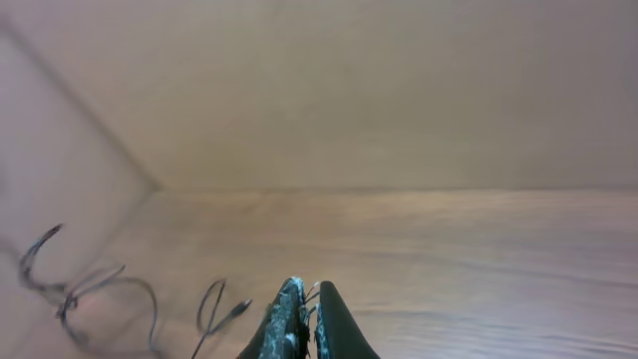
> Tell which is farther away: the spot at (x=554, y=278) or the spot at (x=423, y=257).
My answer is the spot at (x=423, y=257).
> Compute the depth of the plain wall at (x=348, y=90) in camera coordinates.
About 22.7 inches.
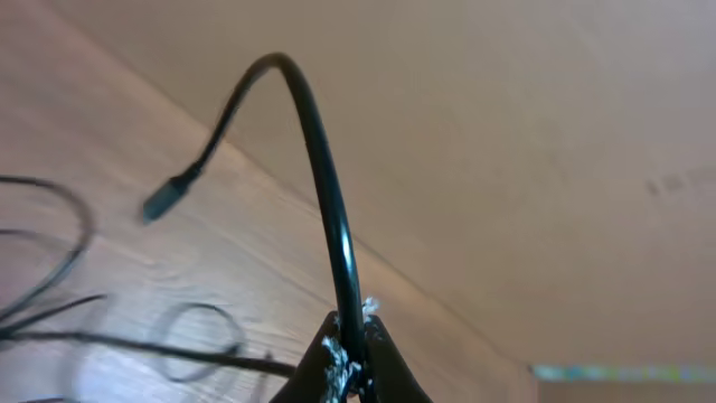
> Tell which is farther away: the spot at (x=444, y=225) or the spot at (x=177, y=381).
My answer is the spot at (x=444, y=225).
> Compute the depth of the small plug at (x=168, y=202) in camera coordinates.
About 22.3 inches.
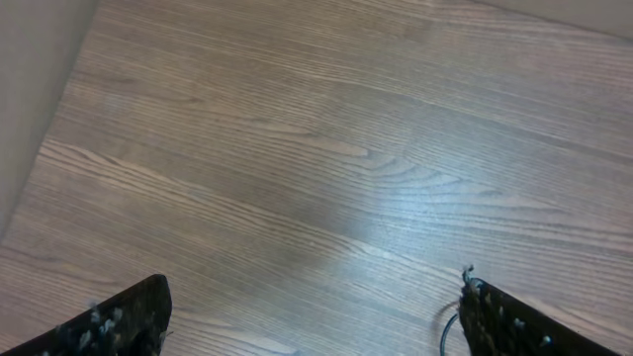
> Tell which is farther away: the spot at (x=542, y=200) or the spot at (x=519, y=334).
My answer is the spot at (x=542, y=200).
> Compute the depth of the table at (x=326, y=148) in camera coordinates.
About 17.8 inches.
